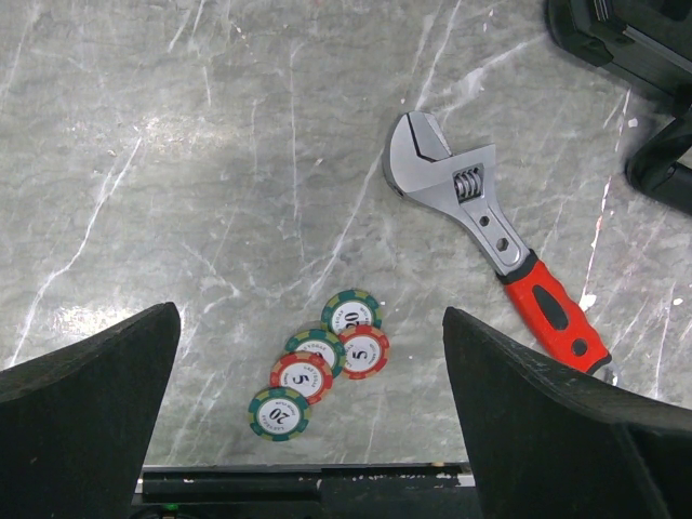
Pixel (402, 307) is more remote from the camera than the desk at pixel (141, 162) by 5 cm.
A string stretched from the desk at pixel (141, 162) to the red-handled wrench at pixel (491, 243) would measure 22 cm.
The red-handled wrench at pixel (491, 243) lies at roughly 30 cm from the camera.
